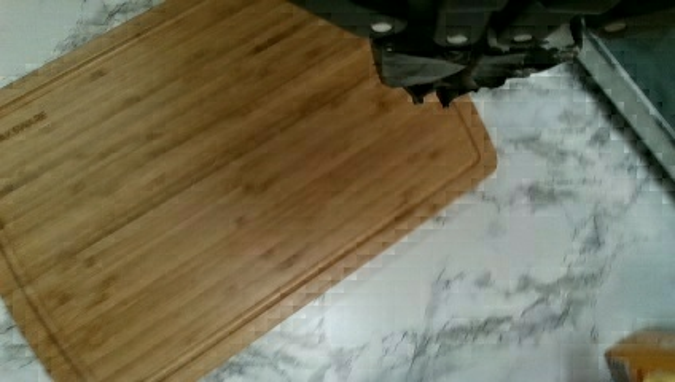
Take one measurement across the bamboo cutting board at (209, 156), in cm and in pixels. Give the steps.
Actual size ≈ 29.2 cm
Opposite edges: (127, 24), (301, 304)
Size in pixels = √((301 − 127)² + (304 − 24)²) = 330 px
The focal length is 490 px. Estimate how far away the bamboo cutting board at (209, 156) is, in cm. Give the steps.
Distance from the camera = focal length × actual size ÷ size in pixels = 490 × 29.2 ÷ 330 = 43.4 cm
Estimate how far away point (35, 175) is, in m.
0.41
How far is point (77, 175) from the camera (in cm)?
41.0
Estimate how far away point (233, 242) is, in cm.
41.0
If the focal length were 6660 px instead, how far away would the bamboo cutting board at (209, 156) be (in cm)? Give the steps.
Distance from the camera = focal length × actual size ÷ size in pixels = 6660 × 29.2 ÷ 330 = 589.3 cm
